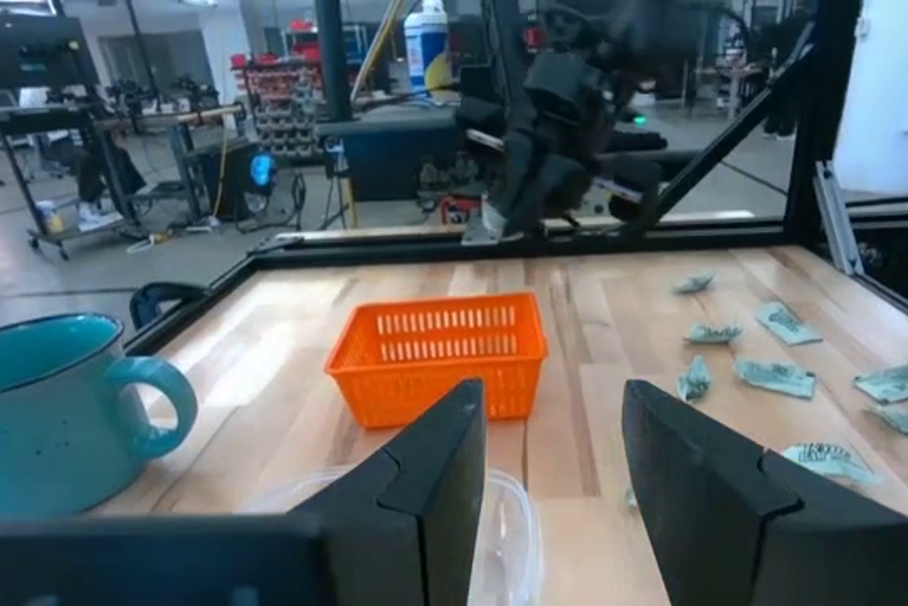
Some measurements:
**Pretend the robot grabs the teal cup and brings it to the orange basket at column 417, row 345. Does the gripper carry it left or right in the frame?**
right

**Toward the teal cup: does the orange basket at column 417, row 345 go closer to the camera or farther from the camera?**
closer

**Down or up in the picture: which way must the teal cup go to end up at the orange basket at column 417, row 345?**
up

